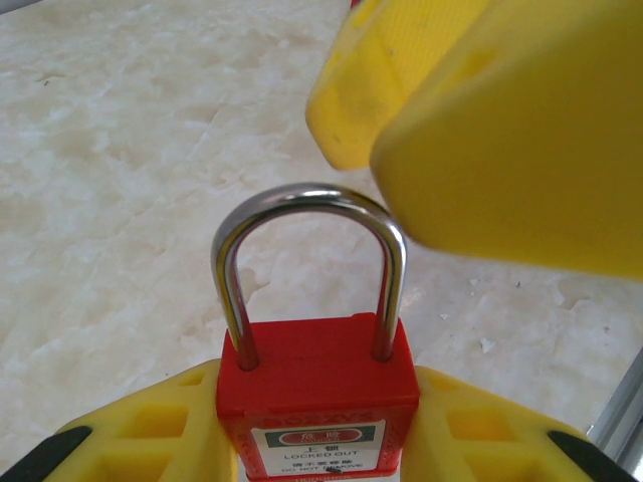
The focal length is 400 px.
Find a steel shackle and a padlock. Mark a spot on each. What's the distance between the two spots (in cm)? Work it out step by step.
Steel shackle: at (304, 196), depth: about 6.0 cm
Padlock: at (317, 396), depth: about 7.4 cm
Offset in the image plane: about 3.6 cm
Depth offset = 7.4 - 6.0 = 1.4 cm
Total distance = sqrt(offset in the image plane^2 + depth offset^2) = sqrt(3.6^2 + 1.4^2) = 3.9 cm
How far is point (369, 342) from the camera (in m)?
0.084
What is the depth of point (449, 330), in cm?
34.0
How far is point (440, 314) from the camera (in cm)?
34.5
